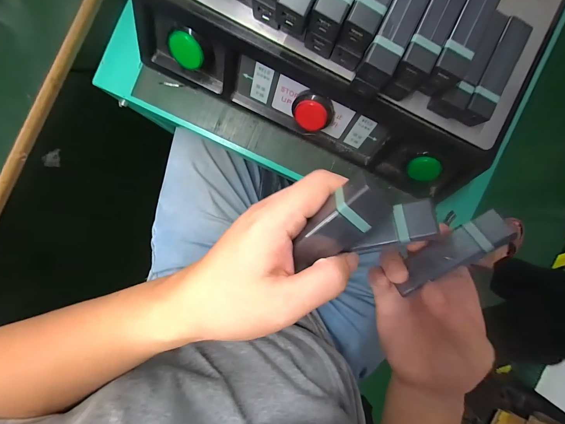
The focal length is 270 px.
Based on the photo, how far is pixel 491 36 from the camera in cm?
23.2

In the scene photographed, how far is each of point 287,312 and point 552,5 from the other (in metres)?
0.362

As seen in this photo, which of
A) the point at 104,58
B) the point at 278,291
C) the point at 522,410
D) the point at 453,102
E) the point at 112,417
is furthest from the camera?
the point at 522,410

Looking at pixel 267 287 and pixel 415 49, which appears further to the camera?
pixel 415 49

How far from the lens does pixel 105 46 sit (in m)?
0.323

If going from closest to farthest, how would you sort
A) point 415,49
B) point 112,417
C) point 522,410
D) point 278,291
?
point 278,291
point 112,417
point 415,49
point 522,410

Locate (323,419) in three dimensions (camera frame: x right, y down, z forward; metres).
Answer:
(0.043, 0.215, 0.278)

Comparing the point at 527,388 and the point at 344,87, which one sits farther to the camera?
the point at 527,388

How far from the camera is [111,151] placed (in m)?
0.385

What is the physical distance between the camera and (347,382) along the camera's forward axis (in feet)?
1.219

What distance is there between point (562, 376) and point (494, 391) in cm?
41.7

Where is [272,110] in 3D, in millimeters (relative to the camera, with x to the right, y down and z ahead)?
(-12, -117, 316)

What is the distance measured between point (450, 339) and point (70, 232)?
440 millimetres

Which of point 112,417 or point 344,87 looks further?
point 344,87

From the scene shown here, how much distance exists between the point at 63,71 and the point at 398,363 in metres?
0.440

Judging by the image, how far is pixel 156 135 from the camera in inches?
17.23

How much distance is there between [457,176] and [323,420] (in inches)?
11.85

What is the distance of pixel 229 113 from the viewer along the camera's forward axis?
0.330 meters

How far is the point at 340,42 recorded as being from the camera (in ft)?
0.743

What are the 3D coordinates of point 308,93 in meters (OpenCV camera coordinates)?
(0.028, -0.124, 0.284)

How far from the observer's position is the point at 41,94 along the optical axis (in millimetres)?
284

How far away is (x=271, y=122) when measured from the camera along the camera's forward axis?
0.331 metres

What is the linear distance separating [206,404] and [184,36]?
341mm
